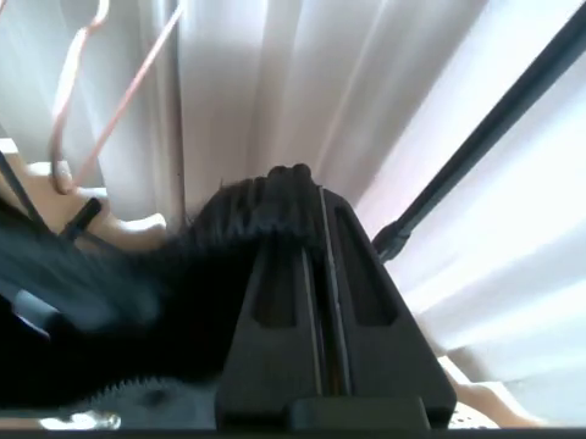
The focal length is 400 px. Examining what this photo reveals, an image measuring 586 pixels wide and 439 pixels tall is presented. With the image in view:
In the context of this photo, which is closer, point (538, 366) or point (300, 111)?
point (300, 111)

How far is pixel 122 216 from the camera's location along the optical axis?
4.102ft

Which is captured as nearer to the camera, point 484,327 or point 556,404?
point 484,327

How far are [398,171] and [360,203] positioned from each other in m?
0.122

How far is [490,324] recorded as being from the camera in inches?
35.57

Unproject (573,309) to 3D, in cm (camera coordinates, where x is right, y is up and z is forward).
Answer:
(53.3, -17.1, 76.7)

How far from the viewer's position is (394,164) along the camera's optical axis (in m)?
0.641

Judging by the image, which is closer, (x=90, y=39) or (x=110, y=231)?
(x=90, y=39)

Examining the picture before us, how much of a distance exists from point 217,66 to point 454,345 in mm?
912

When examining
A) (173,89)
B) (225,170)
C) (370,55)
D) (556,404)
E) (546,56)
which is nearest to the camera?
(546,56)

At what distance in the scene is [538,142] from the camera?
0.547m

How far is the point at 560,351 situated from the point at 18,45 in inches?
54.68

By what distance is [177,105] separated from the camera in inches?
28.98

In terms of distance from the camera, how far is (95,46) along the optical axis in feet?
2.355

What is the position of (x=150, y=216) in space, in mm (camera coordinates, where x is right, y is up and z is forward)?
(-459, 10, 1264)

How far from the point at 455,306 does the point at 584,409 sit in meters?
0.500

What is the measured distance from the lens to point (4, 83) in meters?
0.978

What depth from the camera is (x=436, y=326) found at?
106.3 centimetres

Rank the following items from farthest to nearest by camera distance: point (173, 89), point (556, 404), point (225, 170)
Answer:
point (556, 404) → point (225, 170) → point (173, 89)

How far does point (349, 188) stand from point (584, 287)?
0.434 meters

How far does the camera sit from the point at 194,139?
79.5 centimetres

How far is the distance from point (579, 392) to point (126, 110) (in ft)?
4.275

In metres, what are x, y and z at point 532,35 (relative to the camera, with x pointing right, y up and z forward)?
(0.256, 0.196, 0.429)
